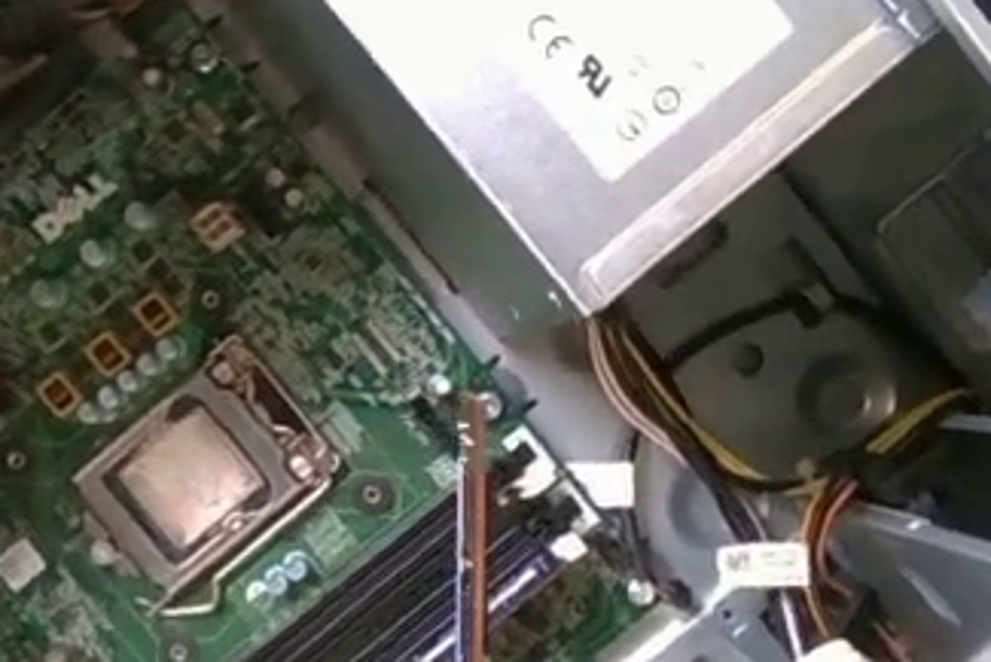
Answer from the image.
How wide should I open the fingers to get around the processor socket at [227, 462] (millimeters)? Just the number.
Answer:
67
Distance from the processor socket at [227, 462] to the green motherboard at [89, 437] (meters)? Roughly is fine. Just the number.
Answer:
0.04
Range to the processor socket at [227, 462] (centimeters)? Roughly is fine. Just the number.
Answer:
36
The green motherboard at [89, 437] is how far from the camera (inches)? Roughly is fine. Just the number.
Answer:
14
